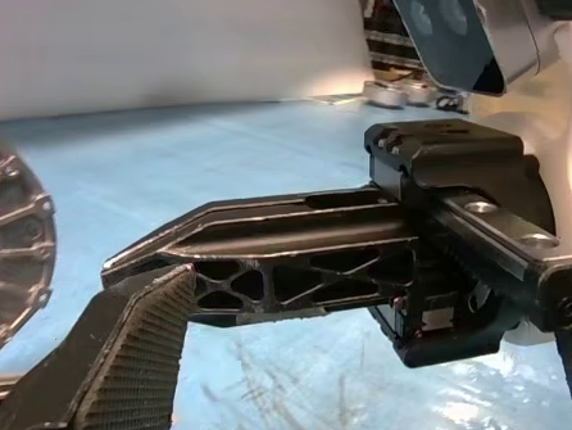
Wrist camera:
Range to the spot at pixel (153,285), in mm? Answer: 86
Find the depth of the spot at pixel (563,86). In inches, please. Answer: 4.4
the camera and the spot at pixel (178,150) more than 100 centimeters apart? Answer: no
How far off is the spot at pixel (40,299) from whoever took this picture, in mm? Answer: 186
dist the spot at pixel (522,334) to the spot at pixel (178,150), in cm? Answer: 51.1
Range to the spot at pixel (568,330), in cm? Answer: 8.3
